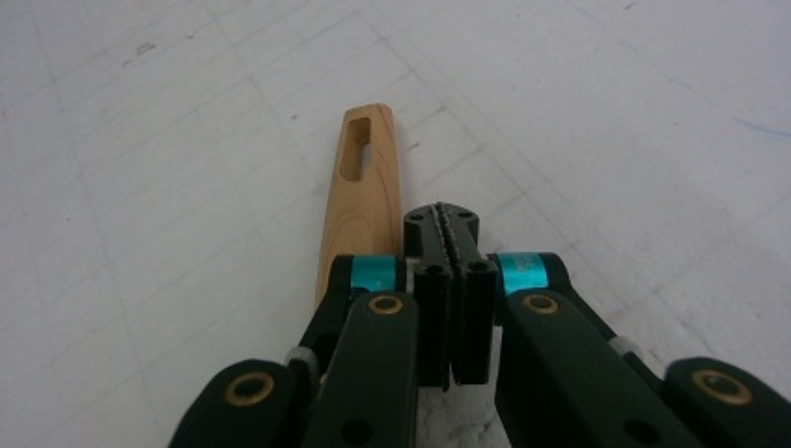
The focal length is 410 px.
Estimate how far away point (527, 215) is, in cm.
11.5
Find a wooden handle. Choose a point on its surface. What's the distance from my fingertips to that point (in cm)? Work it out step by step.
Where the fingertips would meet: at (426, 254), depth: about 11.2 cm
Wooden handle: at (364, 202), depth: about 9.8 cm
Forward = object depth - fingertip depth = 9.8 - 11.2 = -1.4 cm
Right of the fingertips: about -1.6 cm
Down from the fingertips: about -1.4 cm
Straight-line distance = sqrt(forward^2 + right^2 + down^2) = sqrt((-1.4)^2 + (-1.6)^2 + (-1.4)^2) = 2.5 cm
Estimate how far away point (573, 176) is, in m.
0.117
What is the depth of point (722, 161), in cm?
11.0
